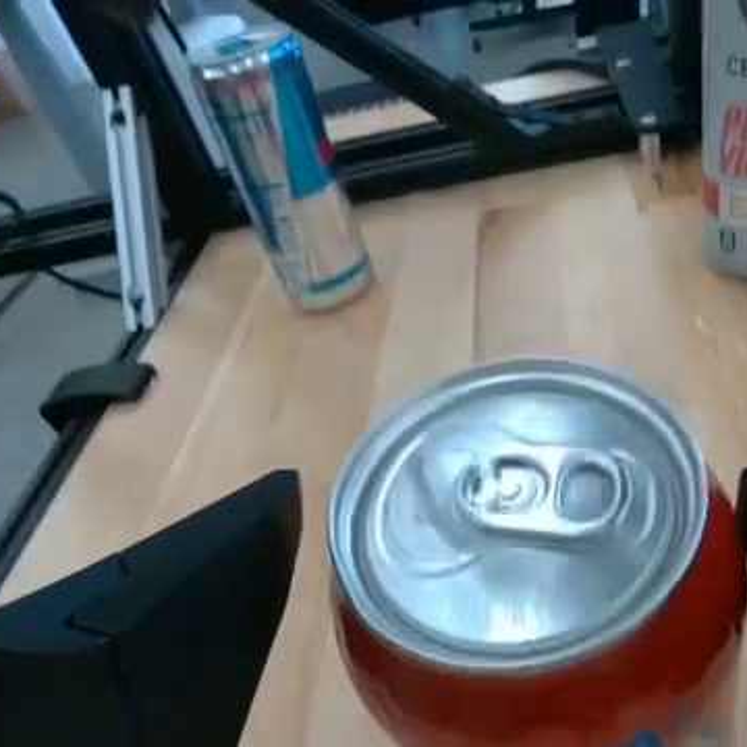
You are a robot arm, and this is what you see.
Input: To narrow the gap between the slim blue-topped can at (250,73) and the red can at (540,559) by nudging only the red can at (540,559), which side of the red can at (540,559) do you touch, right or left, in the camera's view?
Output: Right
Input: If the red can at (540,559) is struck on the side facing toward the slim blue-topped can at (250,73), which way does it get knocked from the camera's view, right or left?
Output: Right
